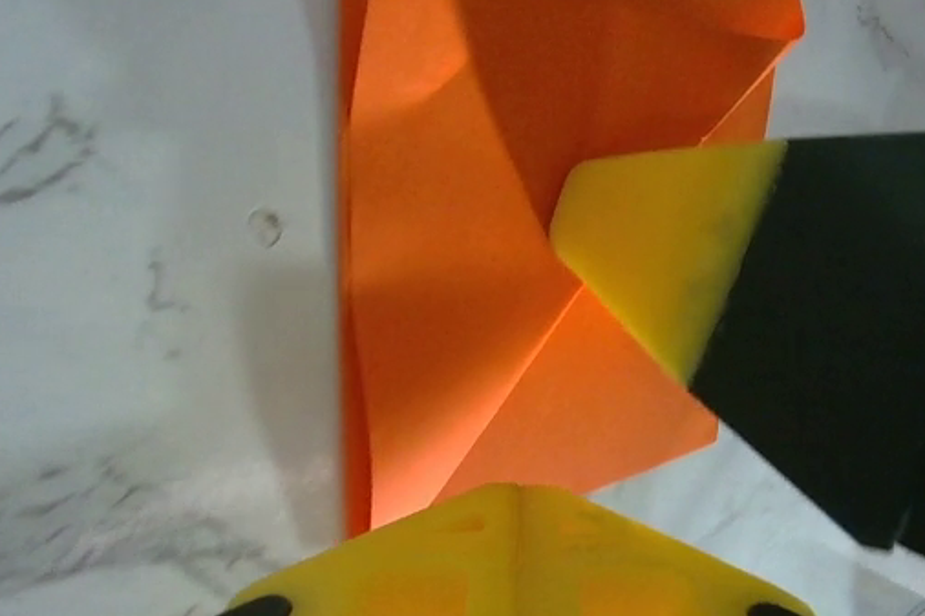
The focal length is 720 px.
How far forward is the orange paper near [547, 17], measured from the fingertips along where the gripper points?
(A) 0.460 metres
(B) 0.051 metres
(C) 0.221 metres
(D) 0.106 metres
B
